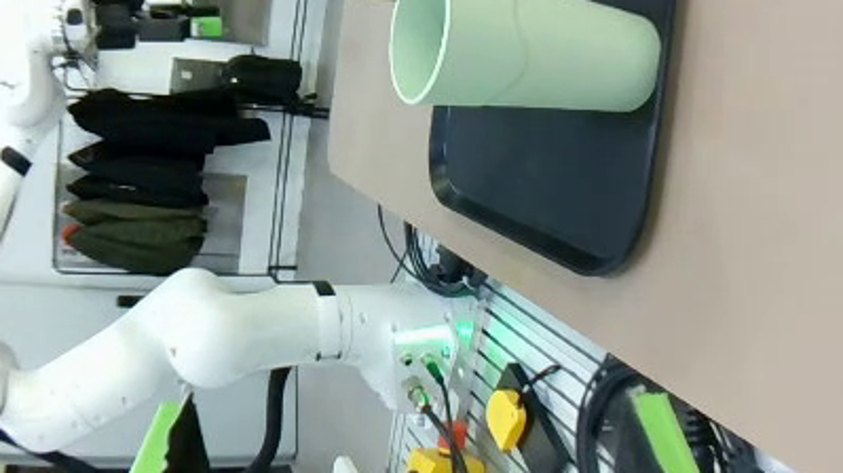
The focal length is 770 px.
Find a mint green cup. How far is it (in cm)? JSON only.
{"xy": [480, 39], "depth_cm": 41.0}
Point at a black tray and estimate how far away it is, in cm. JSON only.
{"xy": [550, 178], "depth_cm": 59.3}
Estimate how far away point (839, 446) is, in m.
0.32
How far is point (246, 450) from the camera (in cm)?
435.3
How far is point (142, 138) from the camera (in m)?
3.75
